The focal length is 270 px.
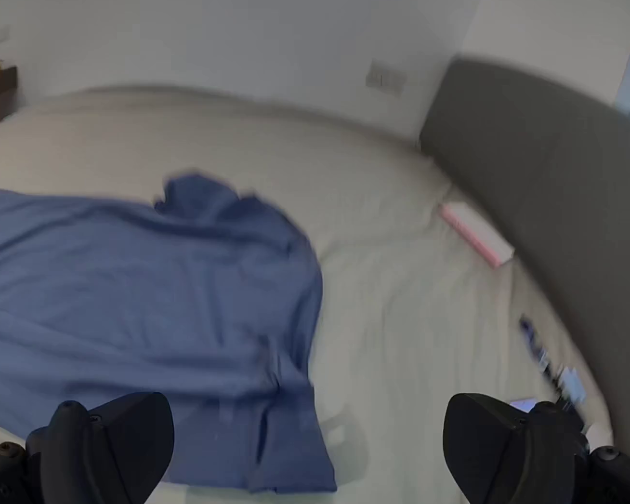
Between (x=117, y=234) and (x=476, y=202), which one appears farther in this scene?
(x=476, y=202)

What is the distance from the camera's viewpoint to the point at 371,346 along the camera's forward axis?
0.300m

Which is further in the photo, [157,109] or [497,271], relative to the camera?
[157,109]

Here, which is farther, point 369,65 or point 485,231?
point 369,65

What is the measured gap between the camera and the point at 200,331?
260 millimetres

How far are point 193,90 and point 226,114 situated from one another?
1.389 ft

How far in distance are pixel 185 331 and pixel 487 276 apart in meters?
0.536

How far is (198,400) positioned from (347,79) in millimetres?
1261

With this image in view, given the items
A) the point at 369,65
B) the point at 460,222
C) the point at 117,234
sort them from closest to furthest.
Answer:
the point at 117,234 → the point at 460,222 → the point at 369,65

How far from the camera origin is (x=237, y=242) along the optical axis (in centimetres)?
36.4

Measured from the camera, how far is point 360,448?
0.684 ft

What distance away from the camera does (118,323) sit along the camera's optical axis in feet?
0.774

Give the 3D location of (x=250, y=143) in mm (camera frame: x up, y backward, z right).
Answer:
(280, -655, -164)

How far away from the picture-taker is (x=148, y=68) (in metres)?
0.906

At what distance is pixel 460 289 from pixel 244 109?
903 millimetres

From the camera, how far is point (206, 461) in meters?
0.168

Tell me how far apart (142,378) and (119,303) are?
97 millimetres

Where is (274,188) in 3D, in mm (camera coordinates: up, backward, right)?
(122, -511, -76)

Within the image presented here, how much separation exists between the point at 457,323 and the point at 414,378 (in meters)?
0.134

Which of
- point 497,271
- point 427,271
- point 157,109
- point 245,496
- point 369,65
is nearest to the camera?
point 245,496

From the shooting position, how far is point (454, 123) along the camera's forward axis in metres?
0.929

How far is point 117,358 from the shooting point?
209mm

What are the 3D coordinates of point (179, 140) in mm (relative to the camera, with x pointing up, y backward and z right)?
(282, -592, -333)
